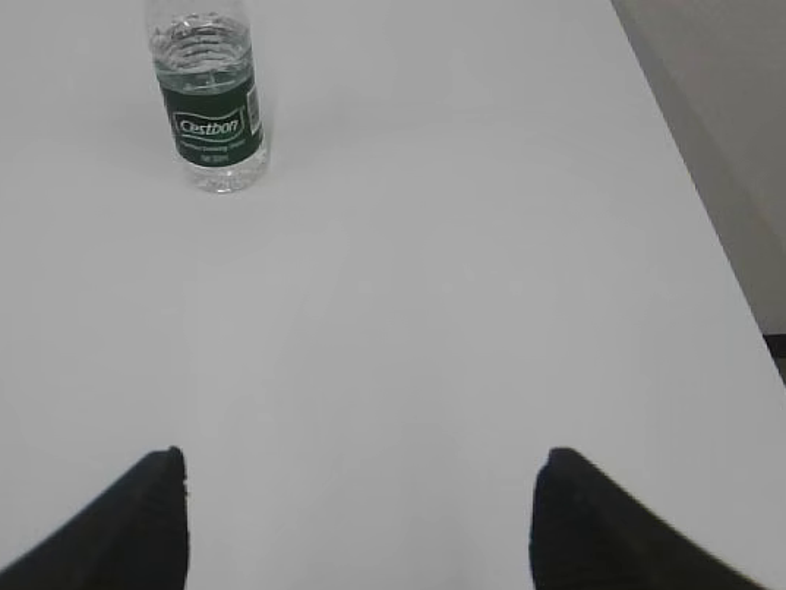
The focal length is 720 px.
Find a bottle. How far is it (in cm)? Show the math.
Location: (210, 100)
Edge pixels: (162, 100), (256, 86)
Size in pixels = √((256 - 162)² + (100 - 86)²) = 95 px
Actual size ≈ 5.4 cm
Distance from the camera = focal length × actual size / size in pixels = 720 × 5.4 / 95 = 40.9 cm
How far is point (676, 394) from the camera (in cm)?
37.3
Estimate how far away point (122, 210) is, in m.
0.453
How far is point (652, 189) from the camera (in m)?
0.465
